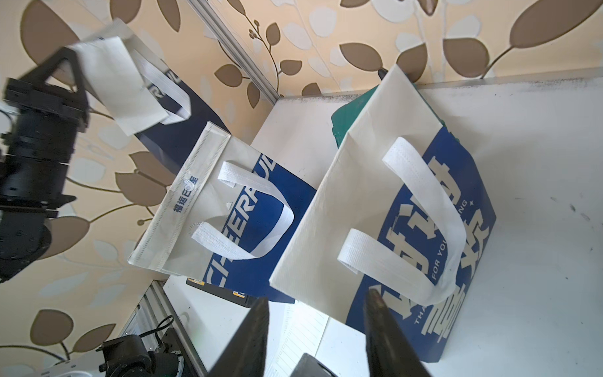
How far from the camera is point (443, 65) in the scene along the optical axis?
17.62 inches

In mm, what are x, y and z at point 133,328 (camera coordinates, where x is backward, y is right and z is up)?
(-680, -493, -382)

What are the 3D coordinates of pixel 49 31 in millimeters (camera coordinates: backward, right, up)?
(-487, -538, 314)

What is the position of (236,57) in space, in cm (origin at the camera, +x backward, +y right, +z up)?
(-75.9, -22.1, 42.1)

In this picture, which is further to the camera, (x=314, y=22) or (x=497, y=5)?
(x=314, y=22)

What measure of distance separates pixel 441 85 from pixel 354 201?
45.2 centimetres

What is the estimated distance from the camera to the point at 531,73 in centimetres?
37.9

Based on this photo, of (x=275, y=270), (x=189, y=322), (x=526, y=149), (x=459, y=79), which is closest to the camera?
(x=275, y=270)

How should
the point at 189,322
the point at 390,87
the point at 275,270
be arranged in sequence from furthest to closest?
the point at 189,322 → the point at 390,87 → the point at 275,270

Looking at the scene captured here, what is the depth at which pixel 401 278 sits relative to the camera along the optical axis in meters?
0.184

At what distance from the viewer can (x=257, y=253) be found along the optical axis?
34.3cm

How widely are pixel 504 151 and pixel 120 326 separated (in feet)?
3.399

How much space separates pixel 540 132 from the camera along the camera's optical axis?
322mm

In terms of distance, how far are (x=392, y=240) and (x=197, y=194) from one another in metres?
0.248

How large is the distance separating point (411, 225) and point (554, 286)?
0.207 m

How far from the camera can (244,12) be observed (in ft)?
1.975

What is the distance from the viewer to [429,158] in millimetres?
206

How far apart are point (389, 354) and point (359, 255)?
101 mm

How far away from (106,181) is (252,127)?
0.465 m

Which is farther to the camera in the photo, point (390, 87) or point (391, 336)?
point (390, 87)

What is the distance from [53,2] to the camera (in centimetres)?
48.4

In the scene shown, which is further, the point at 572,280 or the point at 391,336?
the point at 572,280

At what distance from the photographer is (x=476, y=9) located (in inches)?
13.64
